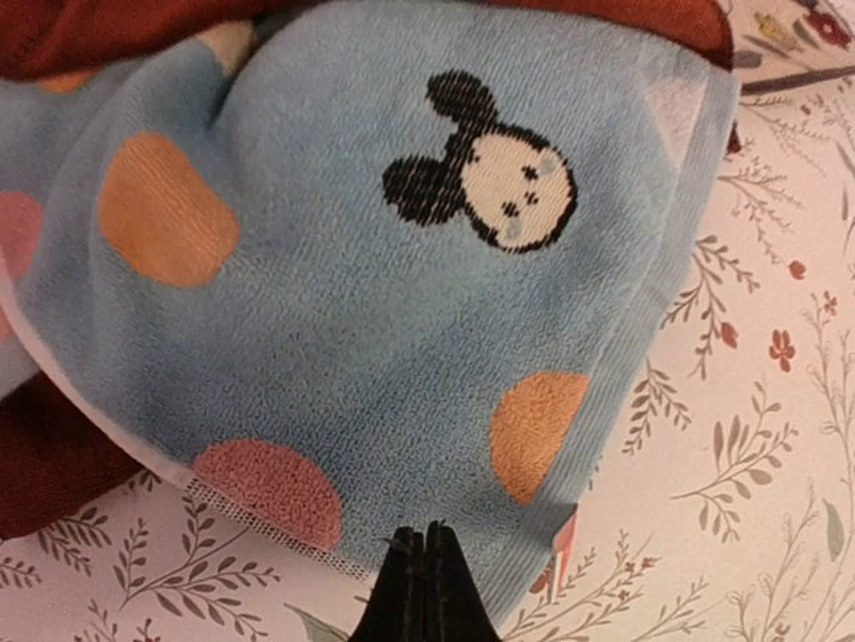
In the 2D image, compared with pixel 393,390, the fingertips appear lower.
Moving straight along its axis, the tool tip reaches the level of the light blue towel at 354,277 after 47 mm.
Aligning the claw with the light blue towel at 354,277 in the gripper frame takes 18 mm to the left and 46 mm up.
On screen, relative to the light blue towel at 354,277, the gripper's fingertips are lower.
